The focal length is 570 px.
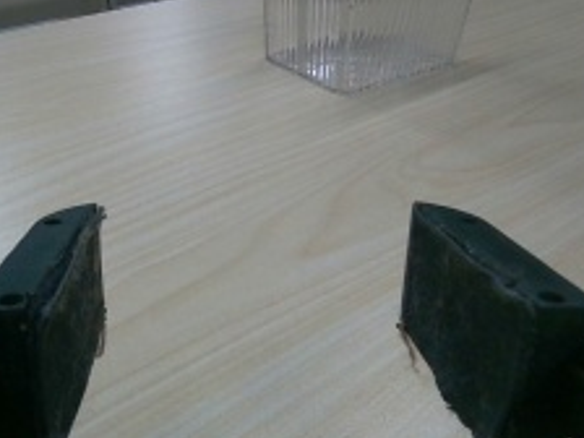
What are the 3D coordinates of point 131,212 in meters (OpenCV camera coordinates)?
(-0.065, -0.003, 0.223)

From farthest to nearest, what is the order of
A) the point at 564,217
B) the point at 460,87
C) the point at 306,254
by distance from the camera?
the point at 460,87
the point at 564,217
the point at 306,254

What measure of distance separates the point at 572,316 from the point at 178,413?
10.9 centimetres

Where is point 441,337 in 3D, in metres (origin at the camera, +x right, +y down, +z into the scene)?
(0.023, 0.018, 0.093)

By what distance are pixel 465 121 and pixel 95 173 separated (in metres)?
0.191

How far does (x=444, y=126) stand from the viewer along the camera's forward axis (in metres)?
0.304

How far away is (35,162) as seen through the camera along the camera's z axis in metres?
0.250

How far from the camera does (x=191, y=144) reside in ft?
0.895

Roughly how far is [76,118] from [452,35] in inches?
9.04

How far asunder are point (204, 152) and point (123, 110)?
6.7 centimetres

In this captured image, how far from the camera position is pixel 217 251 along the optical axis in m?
0.208

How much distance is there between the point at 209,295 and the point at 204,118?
136 millimetres

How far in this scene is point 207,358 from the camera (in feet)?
0.547

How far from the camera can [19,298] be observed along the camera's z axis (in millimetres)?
67

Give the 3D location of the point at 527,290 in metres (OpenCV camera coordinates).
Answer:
(0.029, 0.009, 0.075)

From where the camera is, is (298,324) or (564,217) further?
(564,217)

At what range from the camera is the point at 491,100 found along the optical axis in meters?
0.334

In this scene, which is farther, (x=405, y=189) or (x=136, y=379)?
(x=405, y=189)

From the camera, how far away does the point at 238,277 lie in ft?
0.644

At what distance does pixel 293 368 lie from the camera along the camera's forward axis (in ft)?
0.545

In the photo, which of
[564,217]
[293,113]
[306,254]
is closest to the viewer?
[306,254]

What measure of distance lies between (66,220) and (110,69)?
0.290m

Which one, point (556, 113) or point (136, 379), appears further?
point (556, 113)
